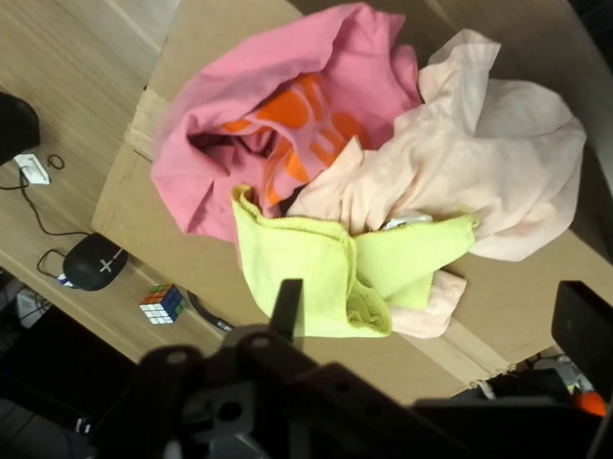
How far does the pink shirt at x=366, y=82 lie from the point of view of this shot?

roughly 342 millimetres

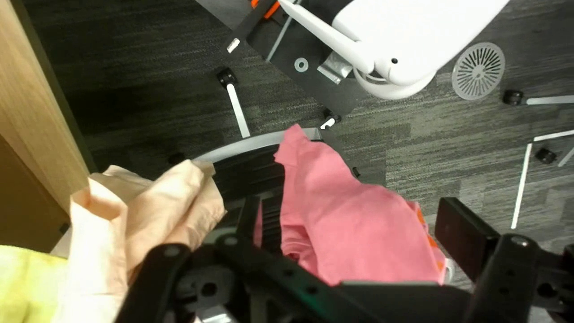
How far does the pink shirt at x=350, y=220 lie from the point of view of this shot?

roughly 243 millimetres

